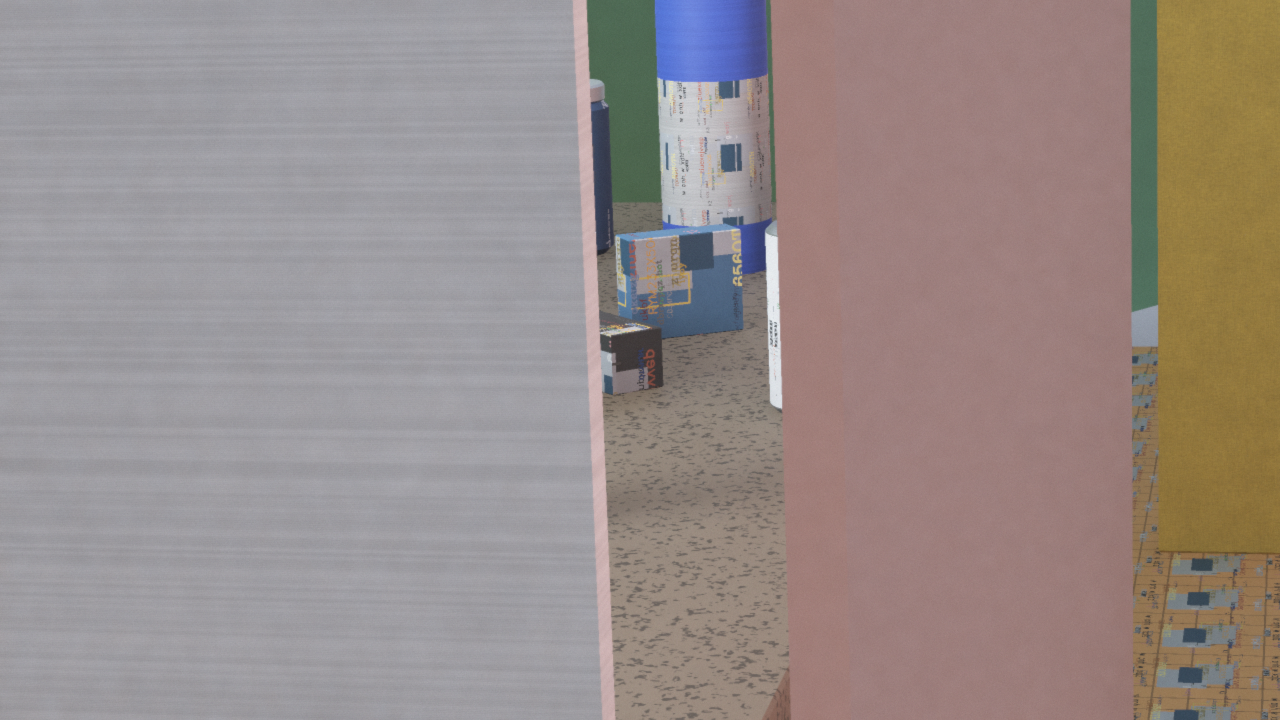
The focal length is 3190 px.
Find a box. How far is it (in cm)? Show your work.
Position in the image: (682, 279)
Endpoints: (617, 284), (741, 279)
Span in pixels = sqrt((741 - 617)**2 + (284 - 279)**2) = 124 px
Physical span ~ 9.2 cm
Distance from the camera = focal length * physical span / span in pixels = 3190 * 9.2 / 124 = 236.7 cm
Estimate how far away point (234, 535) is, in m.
1.081
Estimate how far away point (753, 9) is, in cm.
250.2
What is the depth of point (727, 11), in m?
2.489
